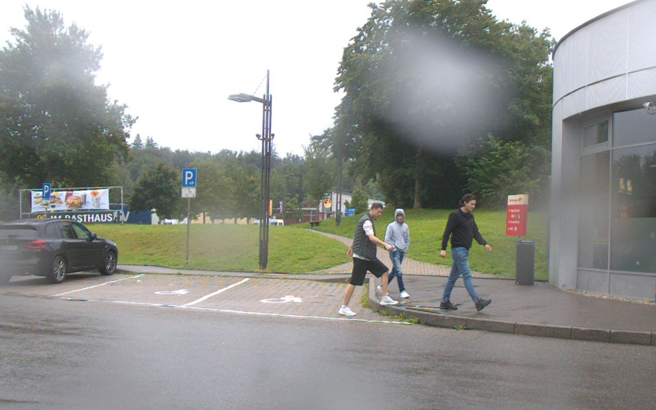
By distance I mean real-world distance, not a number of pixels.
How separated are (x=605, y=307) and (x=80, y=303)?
9.81 meters

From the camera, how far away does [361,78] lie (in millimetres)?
44358

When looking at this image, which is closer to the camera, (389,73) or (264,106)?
(264,106)

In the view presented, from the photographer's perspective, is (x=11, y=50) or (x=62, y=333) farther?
(x=11, y=50)

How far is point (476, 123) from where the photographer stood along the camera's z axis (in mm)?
43922

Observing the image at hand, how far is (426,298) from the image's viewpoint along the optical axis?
14.1m

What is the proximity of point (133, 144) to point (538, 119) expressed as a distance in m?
29.7

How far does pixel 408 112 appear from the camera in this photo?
45.8 m

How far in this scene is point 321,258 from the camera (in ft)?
81.5

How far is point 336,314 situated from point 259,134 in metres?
10.9

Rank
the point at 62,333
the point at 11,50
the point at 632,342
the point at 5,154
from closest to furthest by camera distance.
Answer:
the point at 632,342 → the point at 62,333 → the point at 11,50 → the point at 5,154

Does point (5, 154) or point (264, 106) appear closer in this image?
point (264, 106)

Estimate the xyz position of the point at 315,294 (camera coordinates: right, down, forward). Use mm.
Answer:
(-279, 1889, 16660)

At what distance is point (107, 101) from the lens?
5579 centimetres

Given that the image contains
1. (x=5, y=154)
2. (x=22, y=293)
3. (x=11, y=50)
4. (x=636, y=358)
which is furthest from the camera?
(x=5, y=154)

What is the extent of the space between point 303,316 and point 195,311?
200 cm

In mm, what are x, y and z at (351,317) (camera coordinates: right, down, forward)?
(393, 1839, 12905)

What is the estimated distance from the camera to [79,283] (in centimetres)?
2028

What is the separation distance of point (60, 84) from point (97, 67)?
481 cm

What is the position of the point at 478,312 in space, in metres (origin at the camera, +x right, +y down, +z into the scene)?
(2.40, 1.63, 11.95)

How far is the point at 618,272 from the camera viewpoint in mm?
15200

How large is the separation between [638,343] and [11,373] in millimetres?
7631

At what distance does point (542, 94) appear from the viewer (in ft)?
146
